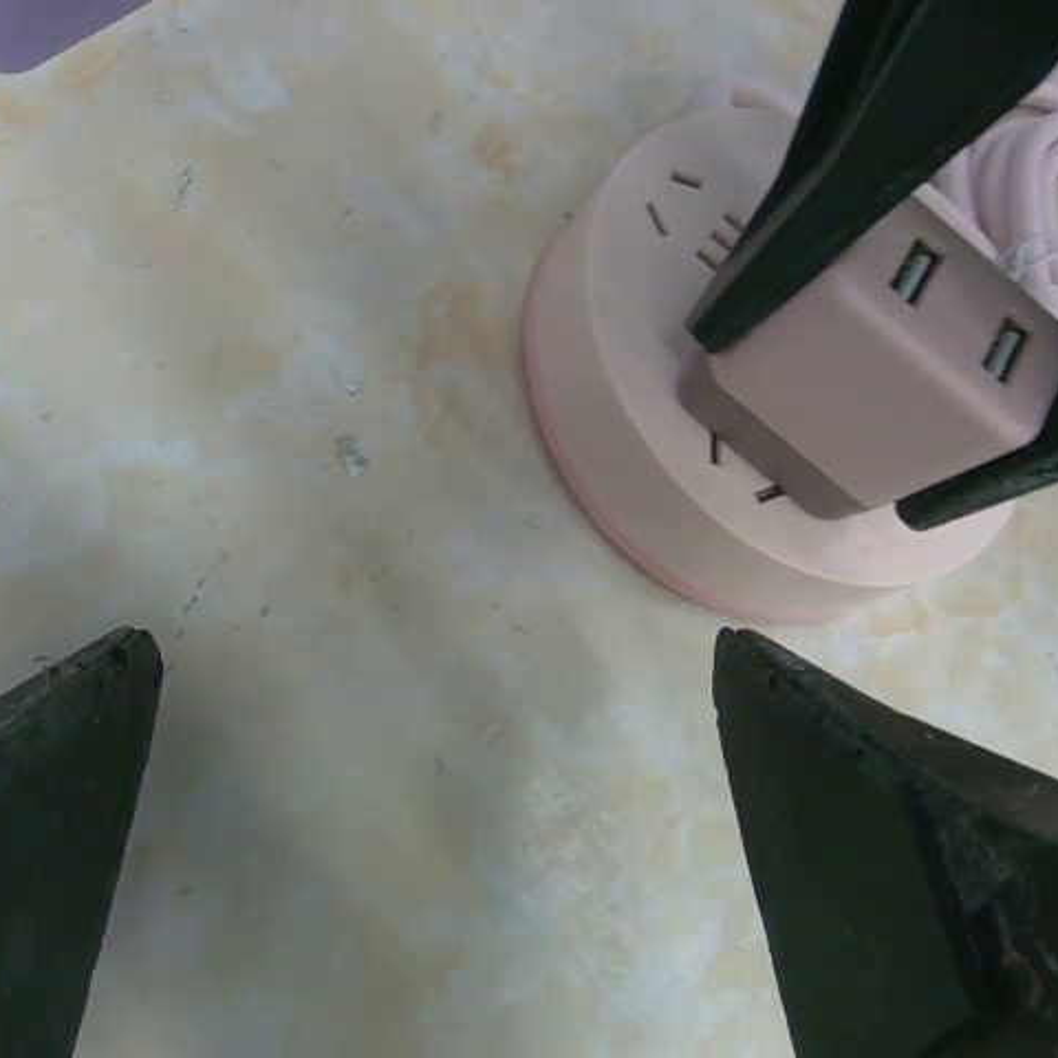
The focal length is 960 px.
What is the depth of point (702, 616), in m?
0.199
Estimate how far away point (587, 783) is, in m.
0.180
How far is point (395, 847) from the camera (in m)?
0.166
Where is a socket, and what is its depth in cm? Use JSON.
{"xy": [679, 501], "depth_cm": 17.2}
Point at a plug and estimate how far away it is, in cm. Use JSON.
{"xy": [893, 380], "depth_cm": 14.0}
